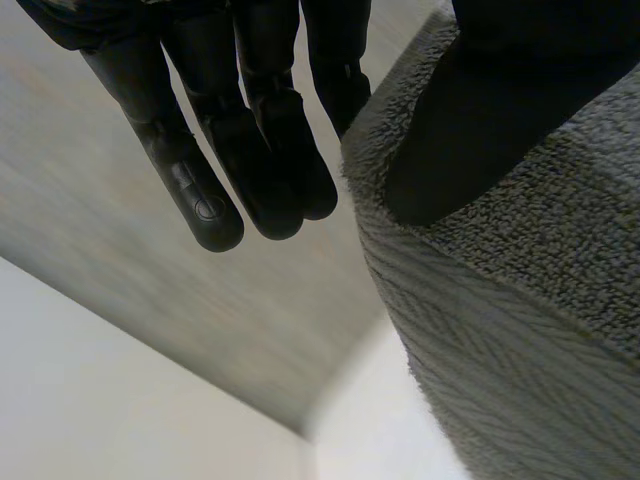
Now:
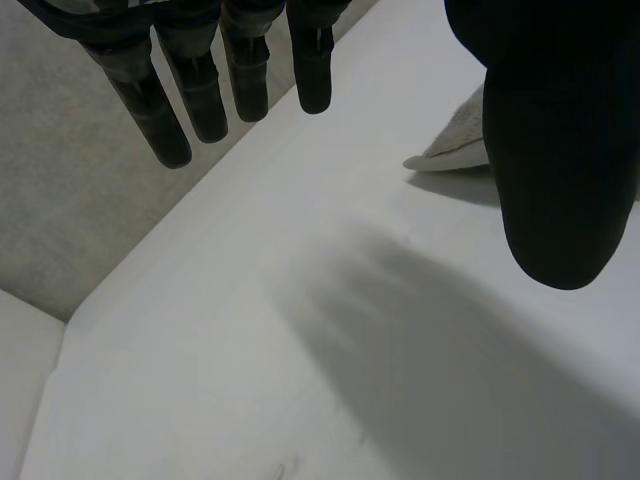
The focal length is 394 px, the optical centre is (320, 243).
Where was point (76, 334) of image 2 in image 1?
[325, 458]
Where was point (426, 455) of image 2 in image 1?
out of view
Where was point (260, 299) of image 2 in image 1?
out of view
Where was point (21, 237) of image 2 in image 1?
[259, 348]
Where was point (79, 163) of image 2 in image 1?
[308, 266]
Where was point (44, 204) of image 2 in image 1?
[278, 312]
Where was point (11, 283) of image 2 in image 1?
[251, 395]
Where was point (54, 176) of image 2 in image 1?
[286, 282]
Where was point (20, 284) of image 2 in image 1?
[258, 396]
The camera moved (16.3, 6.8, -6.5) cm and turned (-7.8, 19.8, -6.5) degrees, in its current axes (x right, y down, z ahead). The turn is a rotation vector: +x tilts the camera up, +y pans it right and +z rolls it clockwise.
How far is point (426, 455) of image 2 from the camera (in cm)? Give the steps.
In image 1: out of view, so can't triangulate
Depth ~ 16.3 cm
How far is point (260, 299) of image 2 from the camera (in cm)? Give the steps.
In image 1: out of view, so can't triangulate
Depth ~ 31.8 cm
